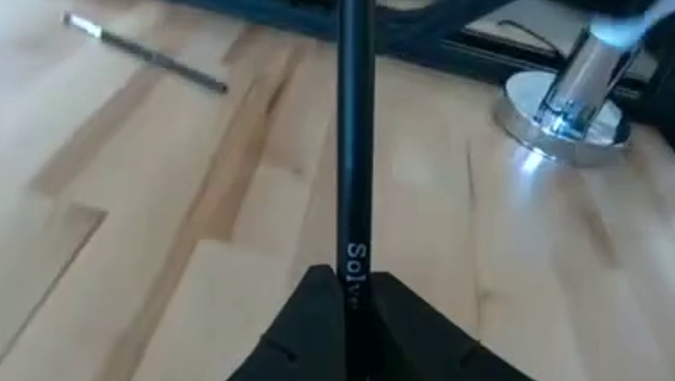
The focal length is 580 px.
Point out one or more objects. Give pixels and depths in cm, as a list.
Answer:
- slim dark makeup brush [350,83]: 9.3 cm

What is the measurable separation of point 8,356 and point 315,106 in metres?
0.25

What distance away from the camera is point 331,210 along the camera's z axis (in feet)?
0.99

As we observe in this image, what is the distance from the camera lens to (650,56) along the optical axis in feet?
1.65

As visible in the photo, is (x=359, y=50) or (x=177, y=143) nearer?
(x=359, y=50)

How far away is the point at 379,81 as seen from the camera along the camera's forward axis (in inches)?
17.63

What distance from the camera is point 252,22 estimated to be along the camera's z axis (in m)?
0.48

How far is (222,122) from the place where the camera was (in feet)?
1.13

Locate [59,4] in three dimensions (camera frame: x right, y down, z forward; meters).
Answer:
(-0.210, -0.140, 0.425)

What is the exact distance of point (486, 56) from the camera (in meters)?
0.49

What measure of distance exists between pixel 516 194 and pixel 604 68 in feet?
0.37

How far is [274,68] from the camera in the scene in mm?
422

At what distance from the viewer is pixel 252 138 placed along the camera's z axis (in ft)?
1.11

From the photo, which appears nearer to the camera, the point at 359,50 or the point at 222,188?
the point at 359,50

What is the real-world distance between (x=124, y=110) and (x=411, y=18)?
261 millimetres

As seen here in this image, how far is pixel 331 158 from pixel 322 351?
0.27 m

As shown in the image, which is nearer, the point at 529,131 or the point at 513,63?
the point at 529,131

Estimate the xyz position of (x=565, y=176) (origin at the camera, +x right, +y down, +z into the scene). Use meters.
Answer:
(0.153, -0.010, 0.397)
